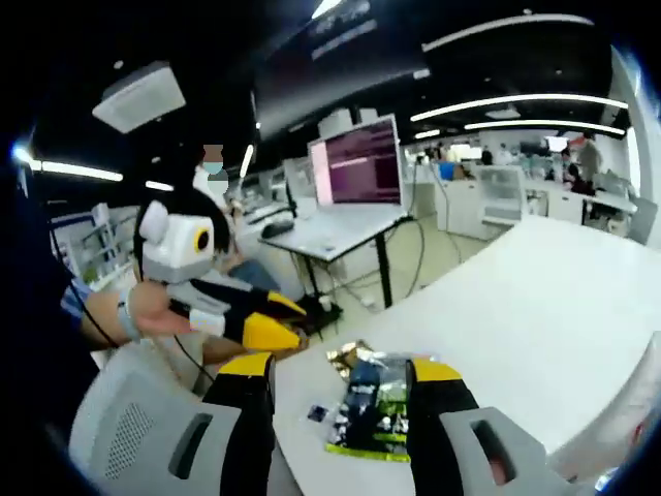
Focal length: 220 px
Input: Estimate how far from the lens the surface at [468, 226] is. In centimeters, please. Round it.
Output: about 240 centimetres
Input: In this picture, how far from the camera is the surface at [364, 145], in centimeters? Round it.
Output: about 51 centimetres
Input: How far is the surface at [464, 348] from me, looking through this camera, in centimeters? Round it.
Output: about 26 centimetres
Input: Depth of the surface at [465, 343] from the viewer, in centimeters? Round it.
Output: about 27 centimetres
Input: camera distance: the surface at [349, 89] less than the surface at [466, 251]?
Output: yes
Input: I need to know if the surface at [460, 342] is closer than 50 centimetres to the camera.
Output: yes
